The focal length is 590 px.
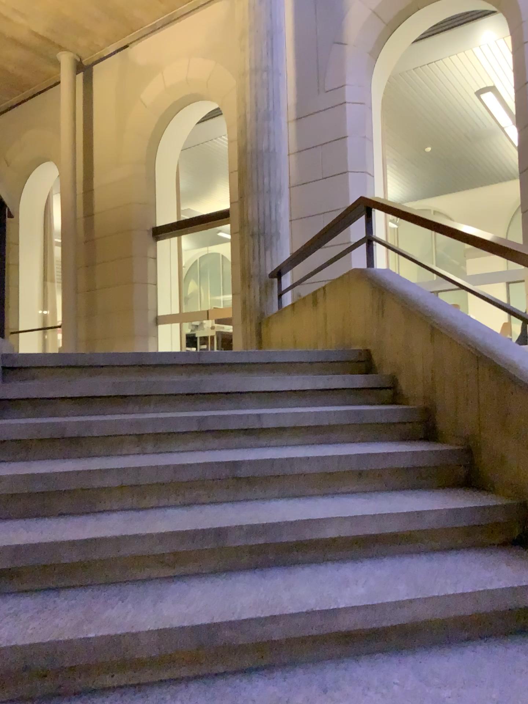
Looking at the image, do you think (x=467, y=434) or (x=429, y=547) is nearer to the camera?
(x=429, y=547)

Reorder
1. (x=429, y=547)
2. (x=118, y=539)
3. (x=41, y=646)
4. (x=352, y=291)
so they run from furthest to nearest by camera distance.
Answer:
(x=352, y=291) > (x=429, y=547) > (x=118, y=539) > (x=41, y=646)

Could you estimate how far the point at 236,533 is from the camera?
185 centimetres

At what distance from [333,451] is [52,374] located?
1419 mm

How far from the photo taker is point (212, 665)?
1497mm

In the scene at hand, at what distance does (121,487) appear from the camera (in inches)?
83.0

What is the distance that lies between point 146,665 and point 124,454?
2.93 ft

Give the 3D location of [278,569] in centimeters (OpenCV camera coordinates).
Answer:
(5, 69, 179)

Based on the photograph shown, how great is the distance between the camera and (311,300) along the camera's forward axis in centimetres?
442

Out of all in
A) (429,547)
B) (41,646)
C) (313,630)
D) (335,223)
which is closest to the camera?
(41,646)

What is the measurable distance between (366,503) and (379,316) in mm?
1454

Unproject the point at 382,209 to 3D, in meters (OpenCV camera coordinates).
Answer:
(0.66, -0.75, 3.25)

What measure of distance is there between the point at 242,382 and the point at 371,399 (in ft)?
2.15

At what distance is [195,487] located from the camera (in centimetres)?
218

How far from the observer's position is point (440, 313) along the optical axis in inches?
106

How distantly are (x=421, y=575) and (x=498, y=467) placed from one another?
66 cm

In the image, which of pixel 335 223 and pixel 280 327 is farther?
pixel 280 327

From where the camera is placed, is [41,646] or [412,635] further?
[412,635]

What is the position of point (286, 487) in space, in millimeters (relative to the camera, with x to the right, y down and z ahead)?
(88, 539, 2219)

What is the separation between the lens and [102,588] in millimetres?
1667

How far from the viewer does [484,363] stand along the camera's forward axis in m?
2.28

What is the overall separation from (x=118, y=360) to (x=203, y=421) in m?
0.86

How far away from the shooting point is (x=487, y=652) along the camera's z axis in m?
1.57
